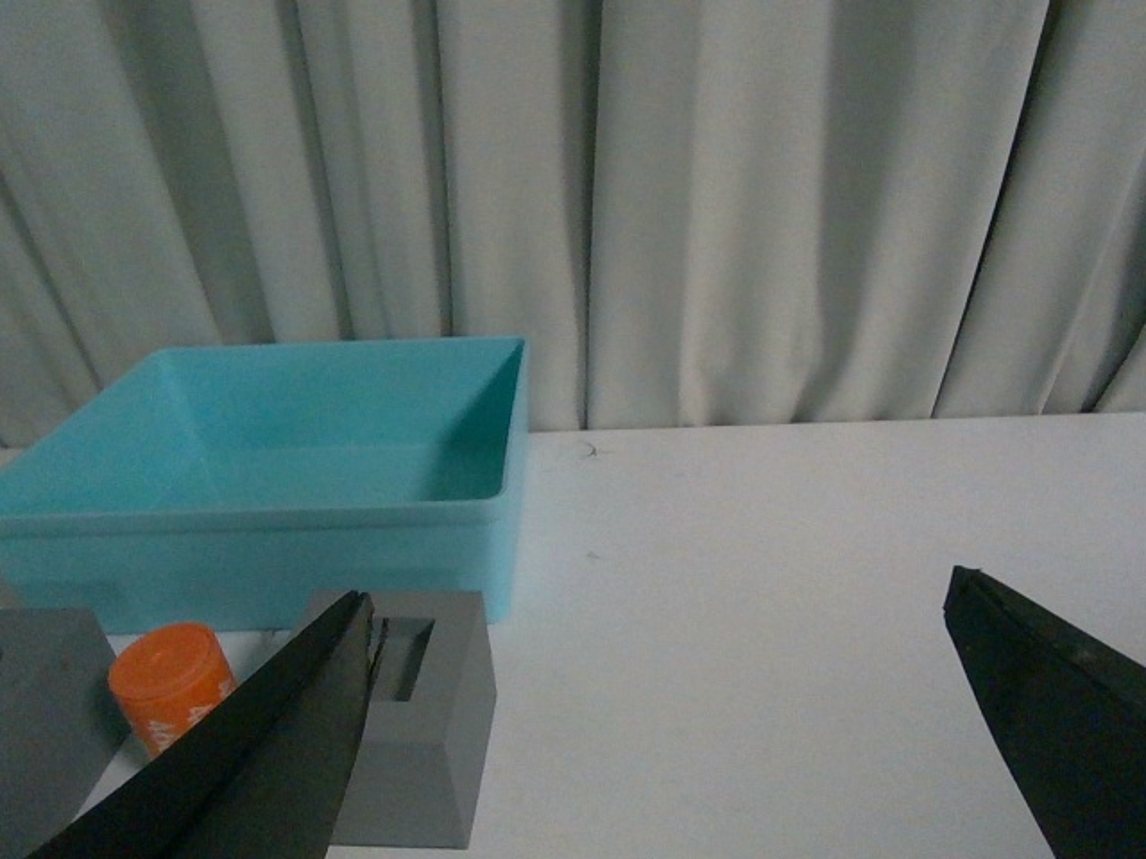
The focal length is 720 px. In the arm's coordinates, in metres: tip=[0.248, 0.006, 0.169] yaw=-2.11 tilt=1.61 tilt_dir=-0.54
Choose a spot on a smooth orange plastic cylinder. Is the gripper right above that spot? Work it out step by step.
Smooth orange plastic cylinder: at (172, 675)
Going straight down, the gripper lands: below the picture
Error right in the picture ≈ -0.196 m
Error up in the picture ≈ 0.154 m
Picture right, in the arm's axes = (cos(yaw), sin(yaw)) = (cos(-2.11), sin(-2.11)) = (-0.513, -0.858)
Picture up, in the arm's axes = (-sin(yaw), cos(yaw)) = (0.858, -0.513)
Move = error right × picture right + error up × picture up = -0.196 × (-0.513, -0.858) + 0.154 × (0.858, -0.513) = (0.233, 0.089) m
Goal = tip + move = (0.248, 0.006) + (0.233, 0.089) = (0.481, 0.095) m
Length of the move = √(0.233² + 0.089²) = 0.249 m
Lined up (within 0.02 m)? 0.249 ≥ 0.02, so no
